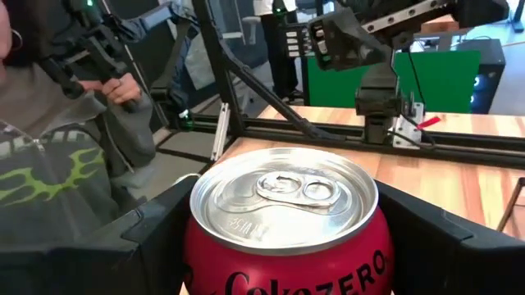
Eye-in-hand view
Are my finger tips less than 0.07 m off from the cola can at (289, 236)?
yes
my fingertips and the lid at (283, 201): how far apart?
3.2 cm
